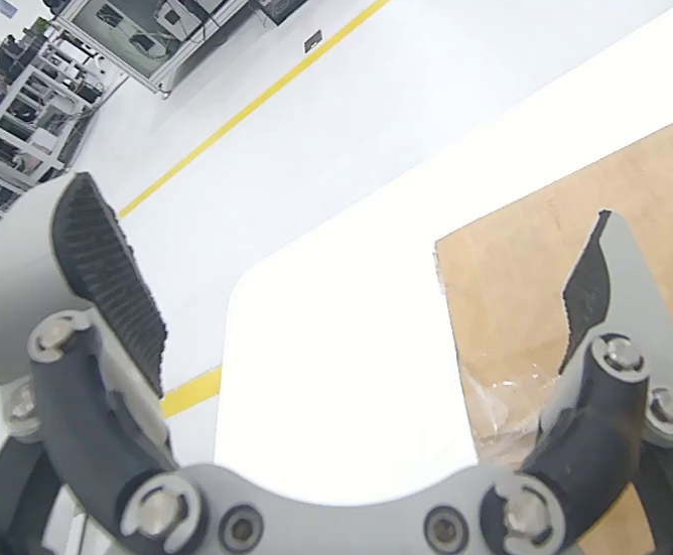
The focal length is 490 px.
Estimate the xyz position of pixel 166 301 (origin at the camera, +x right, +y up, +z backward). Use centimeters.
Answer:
(-72.0, -10.0, -210.2)

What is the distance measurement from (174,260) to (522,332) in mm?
2148

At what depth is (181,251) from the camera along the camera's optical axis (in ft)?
7.236

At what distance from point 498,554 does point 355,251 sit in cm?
52.6

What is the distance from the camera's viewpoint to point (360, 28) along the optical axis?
2.050 meters

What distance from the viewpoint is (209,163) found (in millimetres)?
2443

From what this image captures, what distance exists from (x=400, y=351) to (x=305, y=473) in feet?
0.496

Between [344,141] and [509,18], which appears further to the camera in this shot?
[344,141]

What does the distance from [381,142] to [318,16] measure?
121.1 centimetres

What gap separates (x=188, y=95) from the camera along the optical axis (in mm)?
3124

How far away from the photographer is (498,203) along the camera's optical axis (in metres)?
0.471

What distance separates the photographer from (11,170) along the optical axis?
14.014 feet

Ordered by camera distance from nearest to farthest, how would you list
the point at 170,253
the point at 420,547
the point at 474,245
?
the point at 420,547 < the point at 474,245 < the point at 170,253

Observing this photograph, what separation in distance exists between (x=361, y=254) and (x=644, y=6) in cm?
121.2

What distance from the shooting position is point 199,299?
6.368 feet

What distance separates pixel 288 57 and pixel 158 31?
1367 mm

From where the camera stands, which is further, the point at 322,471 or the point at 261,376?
the point at 261,376

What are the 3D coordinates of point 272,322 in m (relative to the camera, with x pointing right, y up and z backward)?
(-0.081, -0.056, -0.634)

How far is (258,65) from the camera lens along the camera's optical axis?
2.599 m

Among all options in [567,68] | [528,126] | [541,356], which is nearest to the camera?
[541,356]

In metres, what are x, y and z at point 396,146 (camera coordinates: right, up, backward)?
(0.201, 0.434, -1.565)

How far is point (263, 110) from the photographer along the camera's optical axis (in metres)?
2.306

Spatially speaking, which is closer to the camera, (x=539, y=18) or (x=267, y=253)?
(x=539, y=18)
